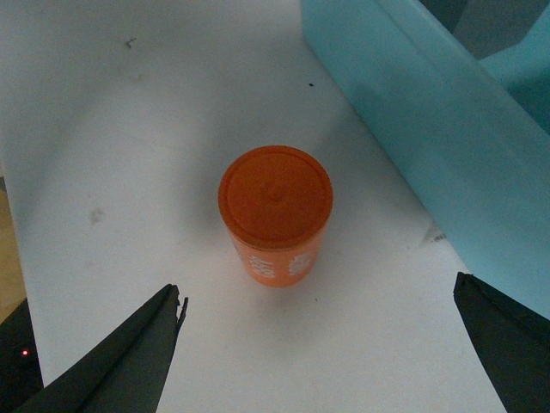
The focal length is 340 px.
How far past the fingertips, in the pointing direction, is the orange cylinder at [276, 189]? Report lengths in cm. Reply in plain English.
Still 4.7 centimeters.
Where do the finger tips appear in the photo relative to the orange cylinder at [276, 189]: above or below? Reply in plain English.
The finger tips appear below the orange cylinder at [276, 189] in the photo.
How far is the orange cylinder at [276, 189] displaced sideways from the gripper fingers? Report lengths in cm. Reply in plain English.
Best guess: 0.8 centimeters left.
